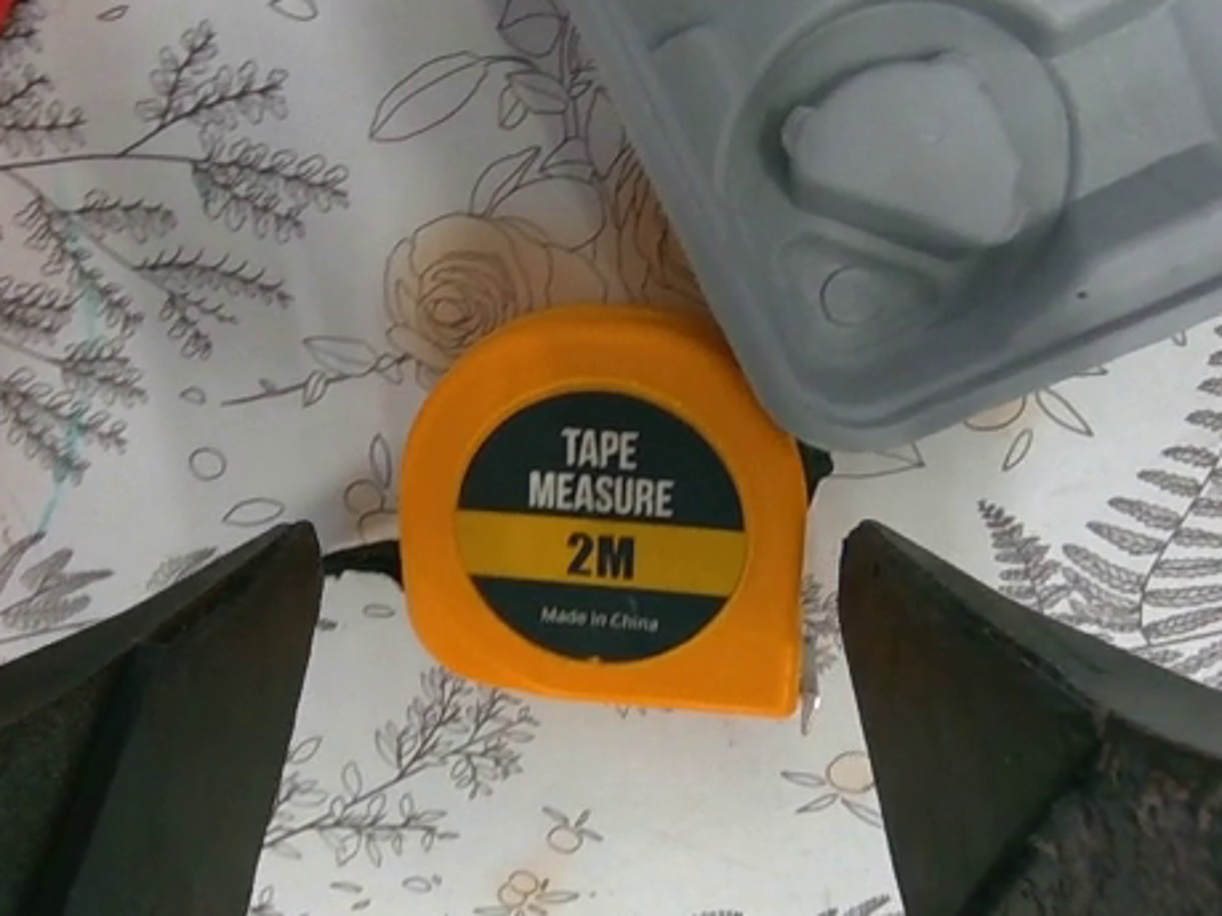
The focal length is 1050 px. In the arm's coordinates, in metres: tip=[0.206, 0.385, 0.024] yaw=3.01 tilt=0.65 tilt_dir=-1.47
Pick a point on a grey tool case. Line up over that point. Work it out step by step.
Grey tool case: pixel (1007, 70)
Where the gripper would land: (577, 552)
Offset right in the picture ≈ 0.055 m
Offset up in the picture ≈ 0.066 m
Picture right, in the arm's axes = (cos(yaw), sin(yaw)) = (cos(3.01), sin(3.01)) = (-0.991, 0.131)
Picture up, in the arm's axes = (-sin(yaw), cos(yaw)) = (-0.131, -0.991)
Move = offset right · picture right + offset up · picture up = 0.055 · (-0.991, 0.131) + 0.066 · (-0.131, -0.991) = (-0.063, -0.058) m
Target = tip + move = (0.206, 0.385) + (-0.063, -0.058) = (0.143, 0.327) m
Distance to move = √((-0.063)² + (-0.058)²) = 0.086 m
Lined up before moving (within 0.02 m)? 0.086 ≥ 0.02, so no
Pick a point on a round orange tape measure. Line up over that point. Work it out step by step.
Round orange tape measure: pixel (605, 496)
Where the gripper would land: (577, 552)
Offset right in the picture ≈ 0.005 m
Offset up in the picture ≈ 0.010 m
Picture right, in the arm's axes = (cos(yaw), sin(yaw)) = (cos(3.01), sin(3.01)) = (-0.991, 0.131)
Picture up, in the arm's axes = (-sin(yaw), cos(yaw)) = (-0.131, -0.991)
Move = offset right · picture right + offset up · picture up = 0.005 · (-0.991, 0.131) + 0.010 · (-0.131, -0.991) = (-0.006, -0.009) m
Target = tip + move = (0.206, 0.385) + (-0.006, -0.009) = (0.200, 0.376) m
Distance to move = √((-0.006)² + (-0.009)²) = 0.011 m
Lined up before moving (within 0.02 m)? 0.011 < 0.02, so yes
